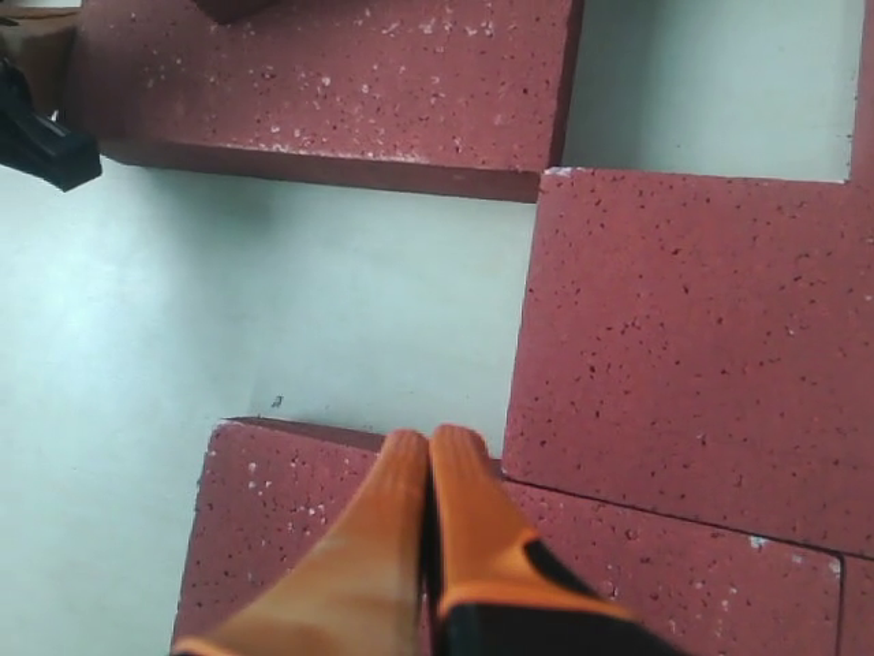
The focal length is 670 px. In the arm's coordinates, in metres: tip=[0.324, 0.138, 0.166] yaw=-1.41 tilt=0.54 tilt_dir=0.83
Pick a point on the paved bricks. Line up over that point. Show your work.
Paved bricks: pixel (697, 357)
Spot straight below the gripper: (553, 407)
Gap right in the image ~ 0.049 m
Gap up in the image ~ 0.019 m
Image right, in the arm's axes = (cos(yaw), sin(yaw)) = (cos(-1.41), sin(-1.41)) = (0.160, -0.987)
Image up, in the arm's axes = (-sin(yaw), cos(yaw)) = (0.987, 0.160)
Move = gap right * image right + gap up * image up = 0.049 * (0.160, -0.987) + 0.019 * (0.987, 0.160) = (0.027, -0.045) m
Goal = tip + move = (0.324, 0.138) + (0.027, -0.045) = (0.351, 0.093) m
Length of the move = sqrt(0.027**2 + (-0.045)**2) = 0.052 m
Lined up to begin with (within 0.02 m)? 0.052 >= 0.02, so no
